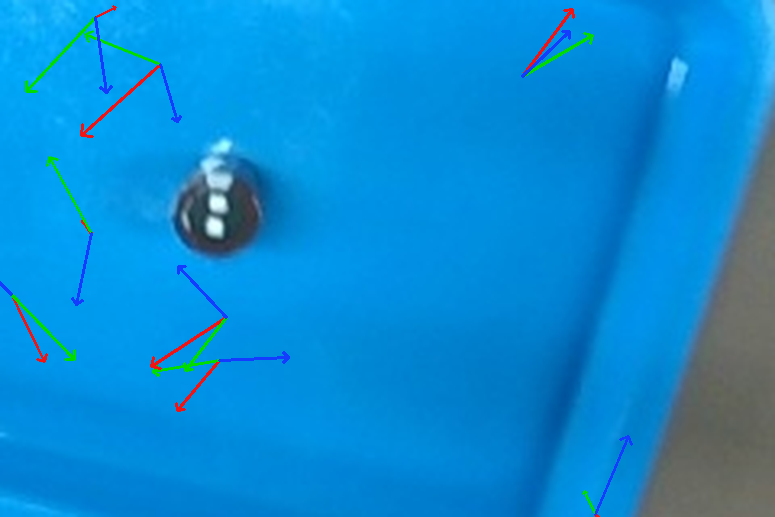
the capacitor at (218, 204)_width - 1.3 inches
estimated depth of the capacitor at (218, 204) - 16.7 inches
